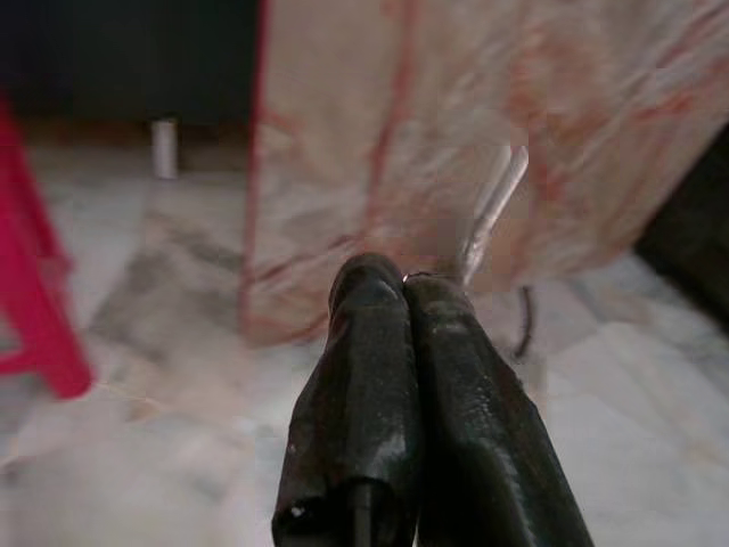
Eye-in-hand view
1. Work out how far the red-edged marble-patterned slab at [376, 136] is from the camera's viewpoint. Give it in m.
Maybe 0.498 m.
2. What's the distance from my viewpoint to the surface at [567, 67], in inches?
Looks like 21.7 in.
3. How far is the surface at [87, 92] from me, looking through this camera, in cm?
Depth: 89.8 cm.
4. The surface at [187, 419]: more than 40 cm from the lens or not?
Yes
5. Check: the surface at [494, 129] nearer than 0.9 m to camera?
Yes
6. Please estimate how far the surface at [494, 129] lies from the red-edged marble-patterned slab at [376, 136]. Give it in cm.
That's roughly 16.6 cm.
